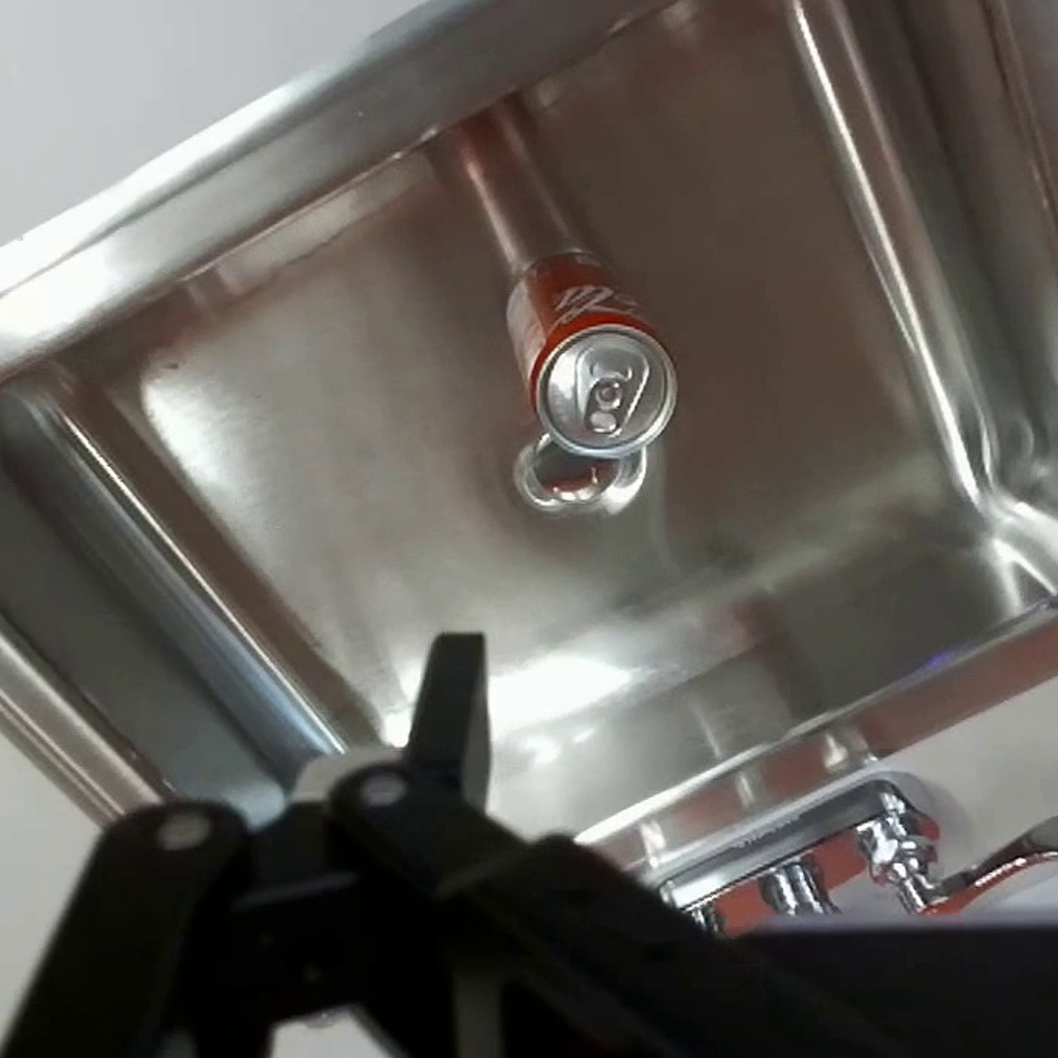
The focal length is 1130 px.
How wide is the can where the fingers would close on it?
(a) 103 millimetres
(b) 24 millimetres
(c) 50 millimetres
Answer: c
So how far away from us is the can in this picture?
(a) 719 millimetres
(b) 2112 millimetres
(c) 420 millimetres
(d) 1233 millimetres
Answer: c
